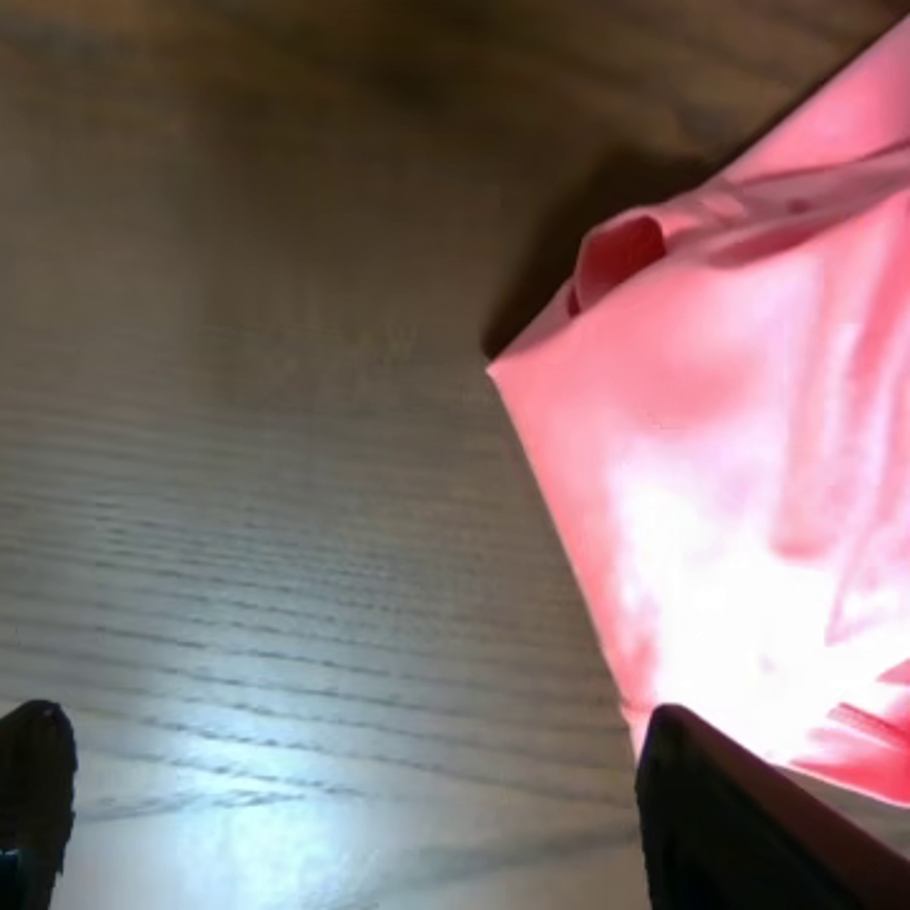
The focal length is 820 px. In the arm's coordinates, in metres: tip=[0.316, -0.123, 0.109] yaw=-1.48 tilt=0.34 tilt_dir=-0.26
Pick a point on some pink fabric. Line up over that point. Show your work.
Pink fabric: pixel (820, 380)
Going straight down, the gripper lands at: (287, 526)
Error right in the image ≈ 0.127 m
Error up in the image ≈ 0.039 m
Image right, in the arm's axes = (cos(yaw), sin(yaw)) = (cos(-1.48), sin(-1.48)) = (0.091, -0.996)
Image up, in the arm's axes = (-sin(yaw), cos(yaw)) = (0.996, 0.091)
Move = error right × image right + error up × image up = 0.127 × (0.091, -0.996) + 0.039 × (0.996, 0.091) = (0.050, -0.123) m
Target = tip + move = (0.316, -0.123) + (0.050, -0.123) = (0.366, -0.246) m
Distance to move = √(0.050² + (-0.123)²) = 0.133 m
Lined up to begin with (within 0.02 m)? 0.133 ≥ 0.02, so no
